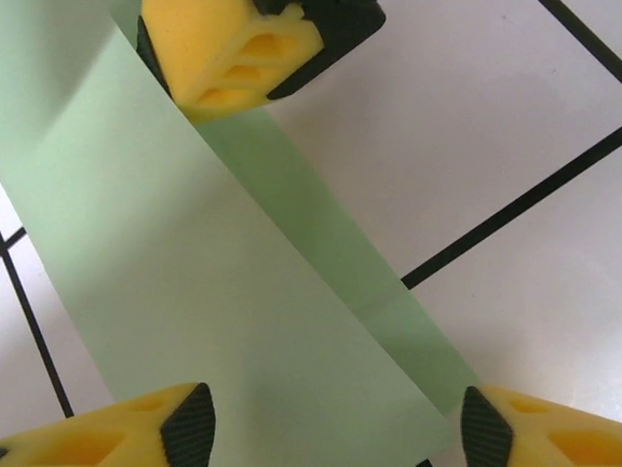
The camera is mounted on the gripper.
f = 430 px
Along the approach direction, how far is the paper at pixel <72, 81> past the fingertips?
0.091 m
Give the lateral move that would center the gripper on the paper at pixel <72, 81>.
Left 0.094 m
Up or down, in the image from the gripper's camera, to point the fingers at the paper at pixel <72, 81>?
Up
